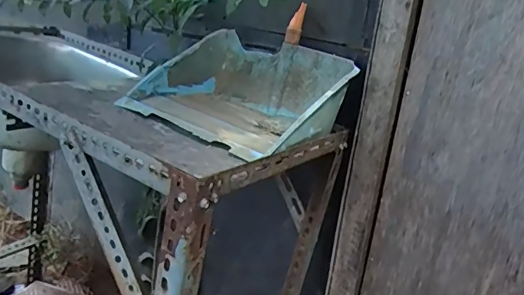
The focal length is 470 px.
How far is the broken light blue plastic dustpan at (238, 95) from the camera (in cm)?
76.8
